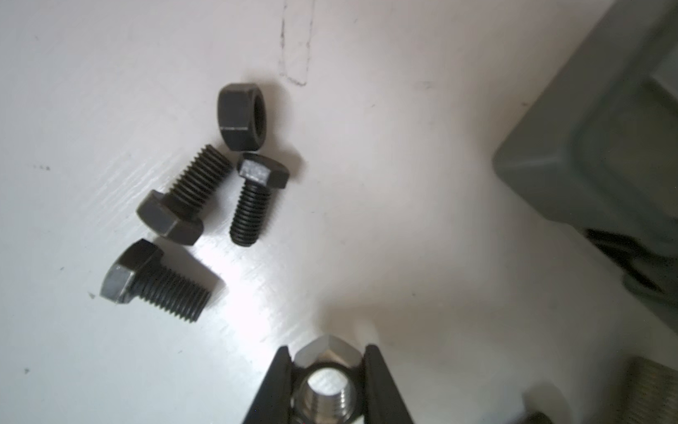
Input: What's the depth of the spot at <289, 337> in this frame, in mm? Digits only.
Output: 118
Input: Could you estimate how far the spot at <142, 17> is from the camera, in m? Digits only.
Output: 0.106
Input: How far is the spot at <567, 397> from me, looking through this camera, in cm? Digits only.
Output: 12.6
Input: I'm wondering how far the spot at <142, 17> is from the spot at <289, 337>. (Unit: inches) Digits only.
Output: 5.4
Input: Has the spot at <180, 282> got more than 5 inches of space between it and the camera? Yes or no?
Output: no
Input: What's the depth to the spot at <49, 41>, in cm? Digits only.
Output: 10.4
